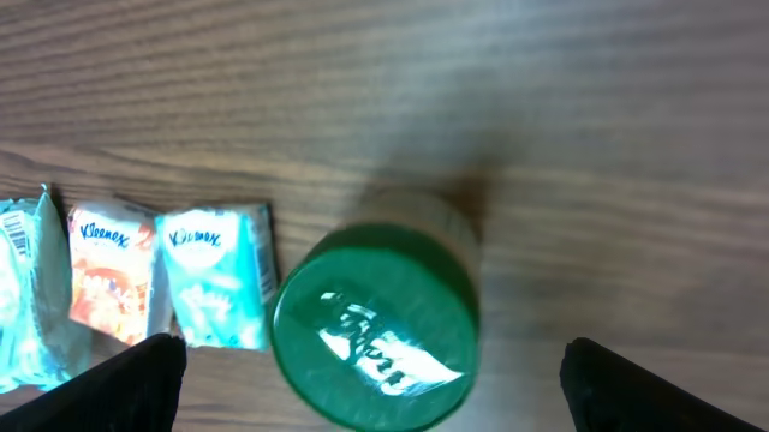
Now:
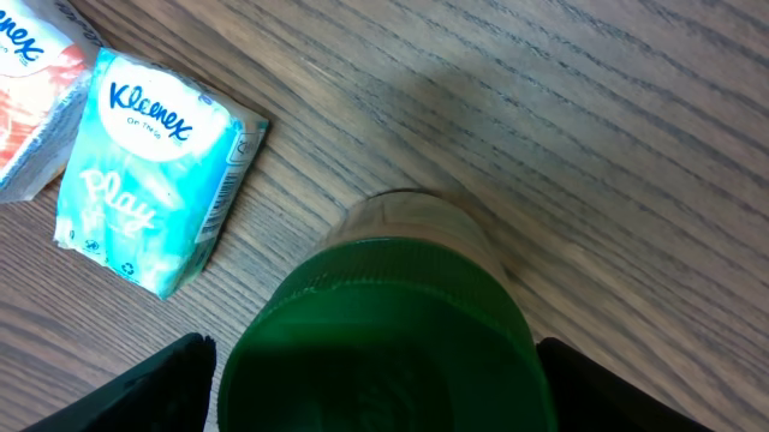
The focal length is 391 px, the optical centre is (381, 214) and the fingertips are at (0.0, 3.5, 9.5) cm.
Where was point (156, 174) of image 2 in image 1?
[217, 272]
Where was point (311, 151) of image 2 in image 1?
[303, 207]
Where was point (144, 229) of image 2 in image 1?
[229, 310]
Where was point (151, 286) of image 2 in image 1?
[252, 344]
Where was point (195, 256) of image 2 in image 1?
[268, 312]
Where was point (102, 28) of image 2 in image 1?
[153, 205]
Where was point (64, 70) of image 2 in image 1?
[143, 241]
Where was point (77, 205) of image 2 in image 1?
[187, 316]
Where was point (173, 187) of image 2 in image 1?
[230, 275]
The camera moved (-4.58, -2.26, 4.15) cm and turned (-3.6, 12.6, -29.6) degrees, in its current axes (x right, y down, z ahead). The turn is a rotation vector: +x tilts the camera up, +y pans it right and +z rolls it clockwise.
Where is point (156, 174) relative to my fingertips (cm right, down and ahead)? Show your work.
Same point in image 1: (217, 272)
Lens distortion: small
Corrected for the turn = (217, 272) rotated by (3.6, -12.6, 29.6) degrees = (105, 130)
Shift in x = 105 - 156 = -51 px
Pixels from centre = 105 - 381 = -276 px
Depth = (focal length * move right - pixels from centre * move ahead) / shift = (391 * (-4.58) - (-276) * 4.15) / (-51) = (-1790.78 - (-1145.4)) / (-51) = -645.38 / (-51) = 12.7 cm
Right of the camera = (x - centre x) * depth / focal length = (156 - 381) * 12.7 / 391 = -7.3 cm
Down from the camera = (y - centre y) * depth / focal length = (174 - 214) * 12.7 / 391 = -1.3 cm
From the fingertips = (right, down, depth) - fingertips = (-7.3, -1.3, 12.7) - (0.0, 3.5, 9.5) = (-7.3, -4.8, 3.2) cm
Between the fingers? no
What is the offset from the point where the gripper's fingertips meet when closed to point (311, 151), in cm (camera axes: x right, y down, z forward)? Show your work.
Same point in image 1: (303, 207)
Lens distortion: small
Corrected for the turn = (303, 207) rotated by (3.6, -12.6, 29.6) degrees = (233, 119)
Shift in x = 233 - 311 = -78 px
Pixels from centre = 233 - 381 = -148 px
Depth = (focal length * move right - pixels from centre * move ahead) / shift = (391 * (-4.58) - (-148) * 4.15) / (-78) = (-1790.78 - (-614.2)) / (-78) = -1176.58 / (-78) = 15.1 cm
Right of the camera = (x - centre x) * depth / focal length = (311 - 381) * 15.1 / 391 = -2.7 cm
Down from the camera = (y - centre y) * depth / focal length = (151 - 214) * 15.1 / 391 = -2.4 cm
From the fingertips = (right, down, depth) - fingertips = (-2.7, -2.4, 15.1) - (0.0, 3.5, 9.5) = (-2.7, -5.9, 5.6) cm
Between the fingers? no
